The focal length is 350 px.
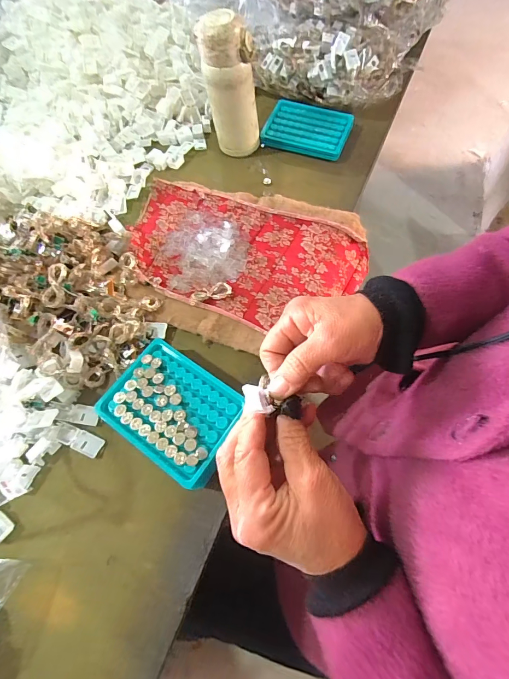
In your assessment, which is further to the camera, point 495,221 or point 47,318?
point 495,221

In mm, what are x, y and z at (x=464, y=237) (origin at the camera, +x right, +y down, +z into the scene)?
(818, -397, 1241)

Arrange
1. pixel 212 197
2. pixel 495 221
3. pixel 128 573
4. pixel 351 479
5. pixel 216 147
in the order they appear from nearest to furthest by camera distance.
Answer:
pixel 128 573 < pixel 351 479 < pixel 212 197 < pixel 216 147 < pixel 495 221

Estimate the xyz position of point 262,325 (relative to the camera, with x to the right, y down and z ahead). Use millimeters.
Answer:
(12, -19, 413)

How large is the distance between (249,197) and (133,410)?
32.5 cm

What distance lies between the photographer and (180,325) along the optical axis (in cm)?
42.8

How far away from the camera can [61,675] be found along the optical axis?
0.32 metres

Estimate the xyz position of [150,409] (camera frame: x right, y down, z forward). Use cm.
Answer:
(-10.1, 6.8, 36.3)

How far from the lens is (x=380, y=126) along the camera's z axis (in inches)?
21.50

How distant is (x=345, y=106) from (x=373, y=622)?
2.135 feet

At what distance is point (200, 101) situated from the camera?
0.58 m

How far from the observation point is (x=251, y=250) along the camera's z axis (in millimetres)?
460

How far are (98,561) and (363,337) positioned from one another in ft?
1.03

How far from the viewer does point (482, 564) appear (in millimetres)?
178

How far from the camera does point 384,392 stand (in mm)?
404

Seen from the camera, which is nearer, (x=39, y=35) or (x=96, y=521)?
(x=96, y=521)

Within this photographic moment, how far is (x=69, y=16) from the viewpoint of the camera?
1.814 ft

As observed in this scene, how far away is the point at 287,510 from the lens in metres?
0.23

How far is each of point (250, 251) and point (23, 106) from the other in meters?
0.50

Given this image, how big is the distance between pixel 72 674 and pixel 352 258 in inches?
19.36

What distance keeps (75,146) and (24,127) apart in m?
0.11

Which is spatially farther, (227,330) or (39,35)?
(39,35)

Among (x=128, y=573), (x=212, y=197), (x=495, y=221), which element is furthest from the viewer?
(x=495, y=221)
